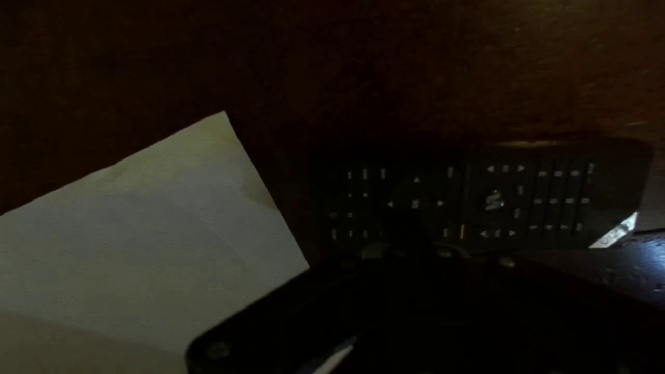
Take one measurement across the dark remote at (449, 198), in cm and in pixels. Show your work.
Actual size ≈ 15.2 cm
Edges: (323, 204), (642, 191)
Size in the image = √((642 − 323)² + (204 − 191)²) = 319 px
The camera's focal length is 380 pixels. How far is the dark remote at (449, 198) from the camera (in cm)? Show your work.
Distance from the camera = focal length × actual size / size in the image = 380 × 15.2 / 319 = 18.1 cm
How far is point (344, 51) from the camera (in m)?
0.185
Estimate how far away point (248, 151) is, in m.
0.206
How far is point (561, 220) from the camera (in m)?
0.187
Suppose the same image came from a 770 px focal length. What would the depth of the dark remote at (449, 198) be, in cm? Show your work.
Distance from the camera = focal length × actual size / size in the image = 770 × 15.2 / 319 = 36.7 cm
